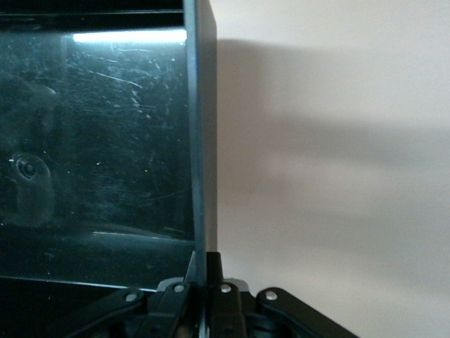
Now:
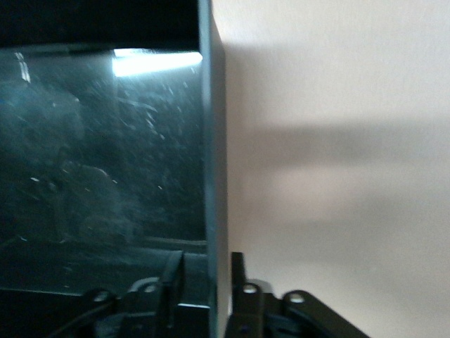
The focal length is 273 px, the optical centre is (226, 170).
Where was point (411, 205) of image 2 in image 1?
[245, 212]
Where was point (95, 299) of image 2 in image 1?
on the gripper
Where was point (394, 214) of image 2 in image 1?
[233, 216]
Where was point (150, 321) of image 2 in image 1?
on the gripper
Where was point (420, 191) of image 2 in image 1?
[252, 203]
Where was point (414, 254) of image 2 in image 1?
[245, 247]
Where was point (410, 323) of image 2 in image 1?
hidden
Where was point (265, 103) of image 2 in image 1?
hidden
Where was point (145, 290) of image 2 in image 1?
on the gripper
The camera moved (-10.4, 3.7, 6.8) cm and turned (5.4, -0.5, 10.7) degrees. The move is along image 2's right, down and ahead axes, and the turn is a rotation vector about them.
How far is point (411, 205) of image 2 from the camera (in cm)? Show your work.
In image 1: (245, 212)
Lens distortion: small
Without the rotation = (245, 212) rotated by (-5.4, 0.5, -10.7) degrees = (258, 234)
Parallax in x = 258 - 411 = -153 px
Pixels from centre = 258 - 226 = 32 px
Depth = (focal length * move right - pixels from centre * move ahead) / parallax = (273 * (-10.4) - 32 * 6.8) / (-153) = (-2839.2 - 217.6) / (-153) = -3056.8 / (-153) = 20.0 cm
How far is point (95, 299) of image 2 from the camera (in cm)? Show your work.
In image 1: it moves with the camera, so can't triangulate
Depth ~ 10.7 cm
